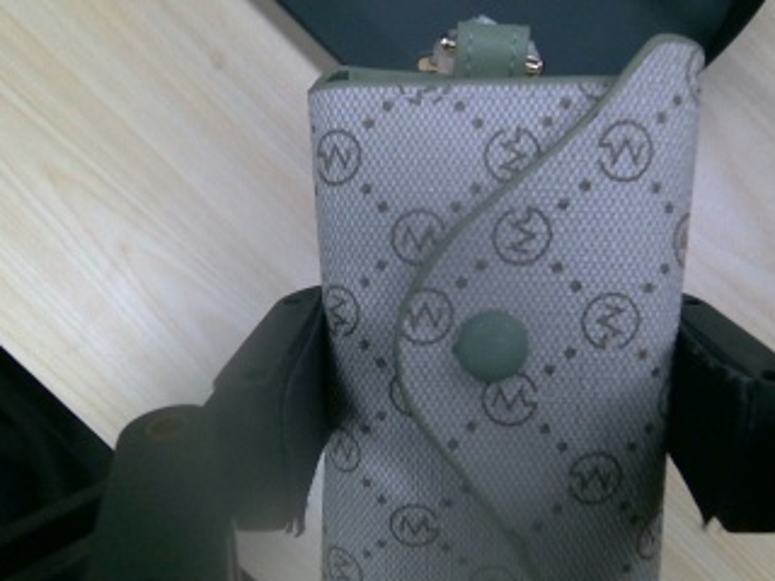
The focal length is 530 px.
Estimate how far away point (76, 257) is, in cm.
21.1
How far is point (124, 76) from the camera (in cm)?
19.8
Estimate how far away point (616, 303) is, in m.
0.070
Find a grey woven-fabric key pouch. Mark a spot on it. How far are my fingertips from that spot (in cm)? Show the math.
Where the fingertips would meet: at (479, 320), depth ~ 11.2 cm
Grey woven-fabric key pouch: at (507, 352), depth ~ 7.0 cm
Ahead = object depth - fingertip depth = 7.0 - 11.2 = -4.2 cm
Right of the fingertips ~ 0.0 cm
Down from the fingertips ~ 0.2 cm
Distance = sqrt(ahead**2 + right**2 + down**2) = sqrt((-4.2)**2 + 0.0**2 + 0.2**2) = 4.2 cm
